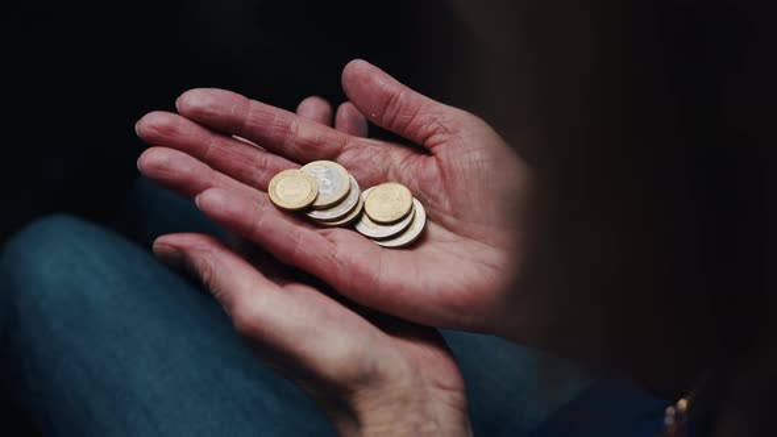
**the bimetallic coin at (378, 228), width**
2.3 cm.

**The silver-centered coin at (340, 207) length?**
2.2 cm.

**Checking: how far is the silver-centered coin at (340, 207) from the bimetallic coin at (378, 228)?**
1.9 cm.

